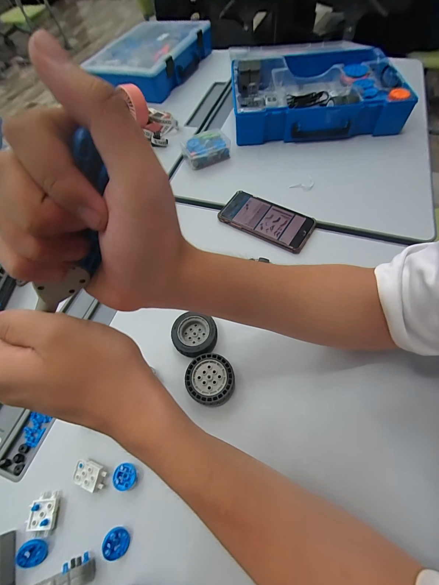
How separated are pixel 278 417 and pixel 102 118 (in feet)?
1.094

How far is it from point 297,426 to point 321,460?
0.133 feet

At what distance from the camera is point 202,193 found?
1.820 ft

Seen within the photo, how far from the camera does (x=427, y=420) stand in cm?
30.6

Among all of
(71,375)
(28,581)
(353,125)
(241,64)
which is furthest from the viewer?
(241,64)

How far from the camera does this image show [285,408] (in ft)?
1.067

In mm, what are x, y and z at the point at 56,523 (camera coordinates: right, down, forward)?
(-169, 241, 270)

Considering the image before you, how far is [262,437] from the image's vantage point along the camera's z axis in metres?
0.309

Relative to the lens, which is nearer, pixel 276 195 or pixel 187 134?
pixel 276 195

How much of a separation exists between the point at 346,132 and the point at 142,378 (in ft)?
2.082

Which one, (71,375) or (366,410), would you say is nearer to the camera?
(71,375)

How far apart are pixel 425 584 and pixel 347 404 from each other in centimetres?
15.7

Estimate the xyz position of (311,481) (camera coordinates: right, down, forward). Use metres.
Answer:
(0.100, 0.206, 0.283)

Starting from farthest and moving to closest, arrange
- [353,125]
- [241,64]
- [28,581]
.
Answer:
[241,64] > [353,125] > [28,581]

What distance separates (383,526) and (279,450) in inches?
4.42

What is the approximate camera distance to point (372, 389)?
325mm

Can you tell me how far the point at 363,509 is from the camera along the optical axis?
0.266 meters

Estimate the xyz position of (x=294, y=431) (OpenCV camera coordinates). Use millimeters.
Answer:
(90, 168, 313)

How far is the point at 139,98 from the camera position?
560 millimetres

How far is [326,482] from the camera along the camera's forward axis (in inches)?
11.14

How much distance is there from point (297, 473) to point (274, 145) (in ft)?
1.979

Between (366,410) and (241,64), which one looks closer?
(366,410)

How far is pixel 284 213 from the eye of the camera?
17.98 inches
